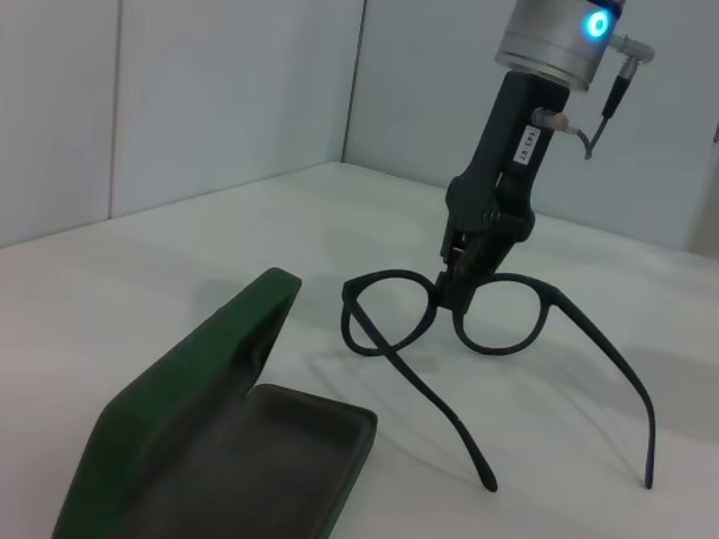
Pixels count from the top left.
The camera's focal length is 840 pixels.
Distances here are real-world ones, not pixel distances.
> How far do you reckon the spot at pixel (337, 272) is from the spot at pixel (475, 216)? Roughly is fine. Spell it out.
two hundred two millimetres
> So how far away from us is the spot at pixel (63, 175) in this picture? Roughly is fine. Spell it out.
six hundred five millimetres
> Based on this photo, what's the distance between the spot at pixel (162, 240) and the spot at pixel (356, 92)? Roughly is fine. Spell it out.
four hundred seventeen millimetres
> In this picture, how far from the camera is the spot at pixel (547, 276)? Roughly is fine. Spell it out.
seven hundred eleven millimetres
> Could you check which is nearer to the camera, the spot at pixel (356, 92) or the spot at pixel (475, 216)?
the spot at pixel (475, 216)
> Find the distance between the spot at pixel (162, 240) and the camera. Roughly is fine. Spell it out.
six hundred forty-eight millimetres
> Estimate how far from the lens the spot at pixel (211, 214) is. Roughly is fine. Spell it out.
seven hundred twenty-seven millimetres
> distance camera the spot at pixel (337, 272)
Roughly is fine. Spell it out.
six hundred forty-two millimetres
